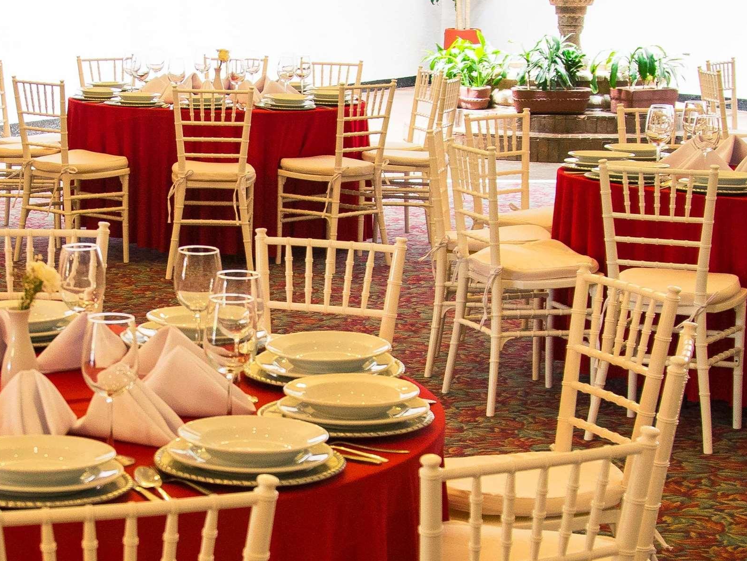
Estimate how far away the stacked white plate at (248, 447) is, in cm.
253.7
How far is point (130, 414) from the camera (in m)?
2.72
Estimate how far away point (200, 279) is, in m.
3.20
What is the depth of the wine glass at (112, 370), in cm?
267.6
